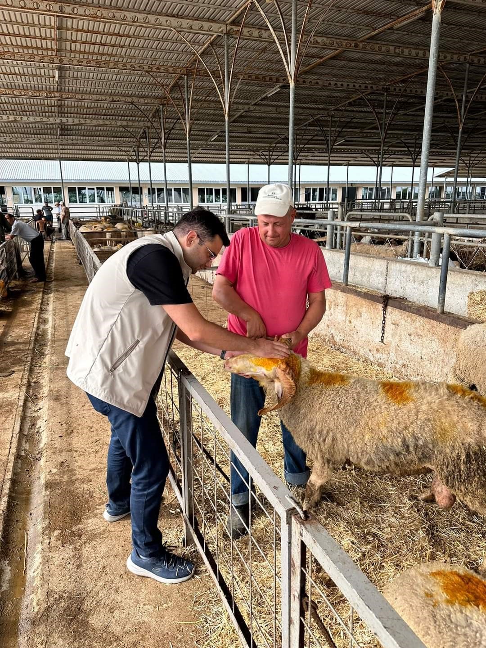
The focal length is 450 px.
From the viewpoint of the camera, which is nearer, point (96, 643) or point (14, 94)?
point (96, 643)

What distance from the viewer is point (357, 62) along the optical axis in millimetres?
14586

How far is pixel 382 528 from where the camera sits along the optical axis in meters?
2.93

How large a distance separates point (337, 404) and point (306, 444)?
0.35m

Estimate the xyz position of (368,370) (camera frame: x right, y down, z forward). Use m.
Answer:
(1.58, 0.58, 5.65)

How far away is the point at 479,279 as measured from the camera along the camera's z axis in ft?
15.8

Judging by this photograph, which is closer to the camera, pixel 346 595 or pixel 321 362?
pixel 346 595

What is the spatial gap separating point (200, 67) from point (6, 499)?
1516 cm

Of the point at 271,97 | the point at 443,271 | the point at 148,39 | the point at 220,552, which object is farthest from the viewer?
the point at 271,97

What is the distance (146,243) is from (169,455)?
227cm

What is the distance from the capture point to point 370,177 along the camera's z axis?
48.5 metres

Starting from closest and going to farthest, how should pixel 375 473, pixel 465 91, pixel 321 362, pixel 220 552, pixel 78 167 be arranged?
1. pixel 220 552
2. pixel 375 473
3. pixel 321 362
4. pixel 465 91
5. pixel 78 167

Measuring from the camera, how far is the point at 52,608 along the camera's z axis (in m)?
2.41

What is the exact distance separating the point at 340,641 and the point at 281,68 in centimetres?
1626

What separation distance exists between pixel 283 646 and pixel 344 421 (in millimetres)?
1513

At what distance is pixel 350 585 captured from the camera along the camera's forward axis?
104 cm

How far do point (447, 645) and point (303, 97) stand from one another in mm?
20928

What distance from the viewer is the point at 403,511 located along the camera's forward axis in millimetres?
3070

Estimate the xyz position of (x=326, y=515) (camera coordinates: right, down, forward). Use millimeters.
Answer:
(568, 1306, 3062)

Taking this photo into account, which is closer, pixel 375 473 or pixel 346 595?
pixel 346 595

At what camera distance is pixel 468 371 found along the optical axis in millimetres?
3639

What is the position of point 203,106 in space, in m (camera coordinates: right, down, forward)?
(-1.83, -9.96, 20.55)

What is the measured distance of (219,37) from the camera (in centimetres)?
1220
